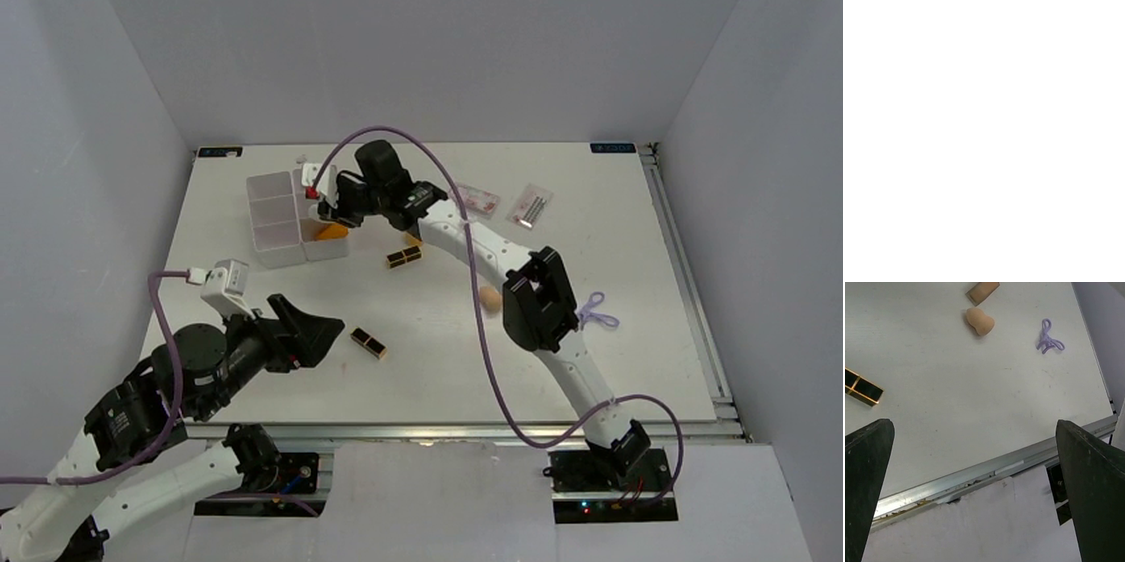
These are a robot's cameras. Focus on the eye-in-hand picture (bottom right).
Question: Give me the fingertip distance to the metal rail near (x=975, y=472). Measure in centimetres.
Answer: 36.3

